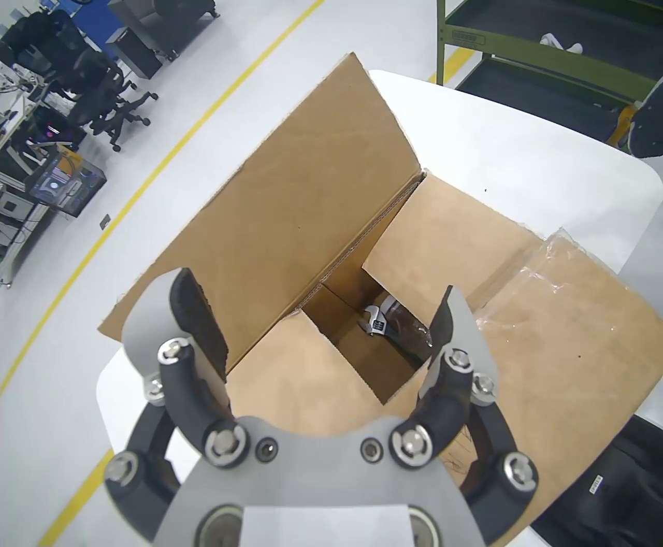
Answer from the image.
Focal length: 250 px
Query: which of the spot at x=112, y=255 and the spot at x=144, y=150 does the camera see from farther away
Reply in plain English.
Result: Probably the spot at x=144, y=150.
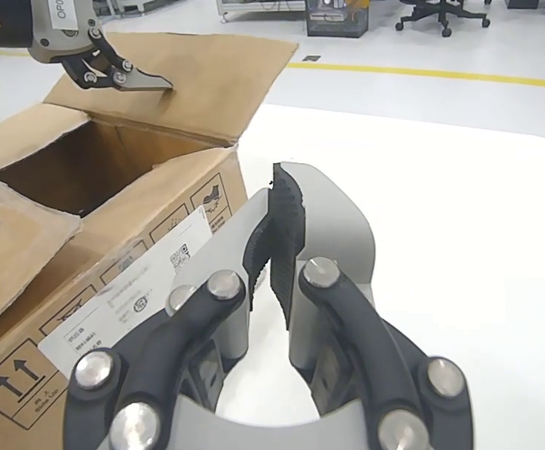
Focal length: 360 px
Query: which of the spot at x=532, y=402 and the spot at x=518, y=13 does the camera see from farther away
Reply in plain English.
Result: Probably the spot at x=518, y=13.
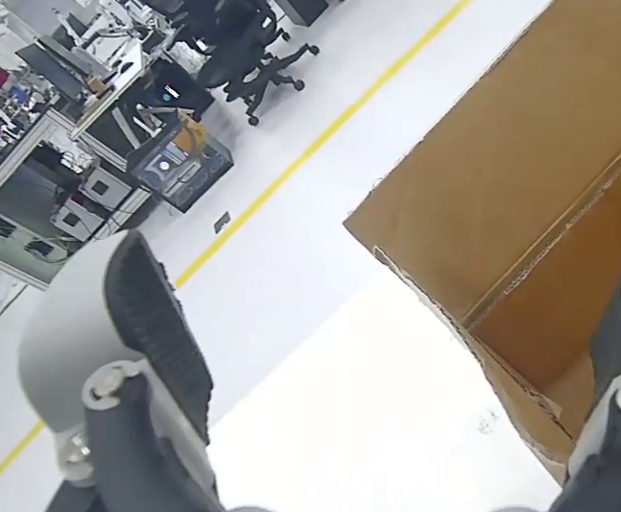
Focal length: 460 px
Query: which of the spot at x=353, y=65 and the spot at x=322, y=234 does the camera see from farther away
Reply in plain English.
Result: Probably the spot at x=353, y=65.
